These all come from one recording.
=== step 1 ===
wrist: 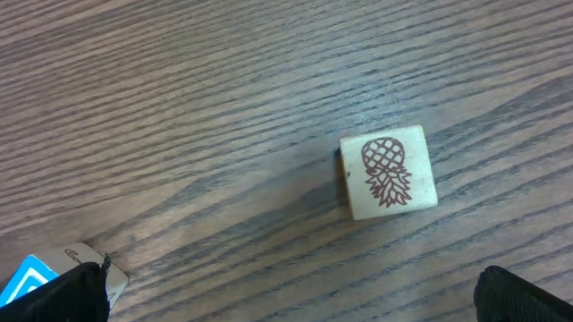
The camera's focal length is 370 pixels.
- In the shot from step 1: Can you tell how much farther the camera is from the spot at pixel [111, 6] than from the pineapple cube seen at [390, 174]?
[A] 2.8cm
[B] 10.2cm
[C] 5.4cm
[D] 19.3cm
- [C]
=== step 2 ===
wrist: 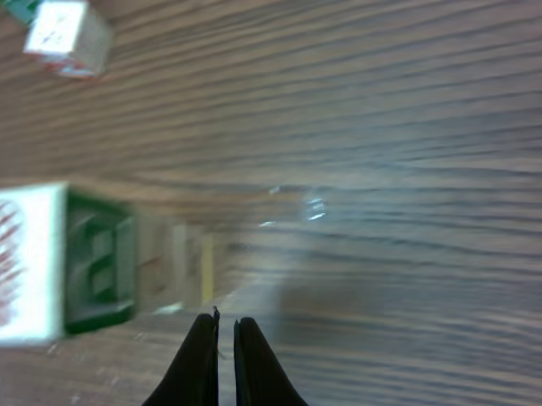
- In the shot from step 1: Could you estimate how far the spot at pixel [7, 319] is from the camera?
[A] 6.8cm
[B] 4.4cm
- [A]
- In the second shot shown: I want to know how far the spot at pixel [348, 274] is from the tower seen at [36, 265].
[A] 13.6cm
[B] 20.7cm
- [A]
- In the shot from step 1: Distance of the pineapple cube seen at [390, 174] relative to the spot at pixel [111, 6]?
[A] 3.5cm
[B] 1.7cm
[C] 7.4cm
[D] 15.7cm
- [D]
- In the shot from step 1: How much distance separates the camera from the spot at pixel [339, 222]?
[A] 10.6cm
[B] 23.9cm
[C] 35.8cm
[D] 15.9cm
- [D]
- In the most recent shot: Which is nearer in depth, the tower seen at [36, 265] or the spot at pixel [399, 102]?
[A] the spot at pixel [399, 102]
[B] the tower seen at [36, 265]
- [B]
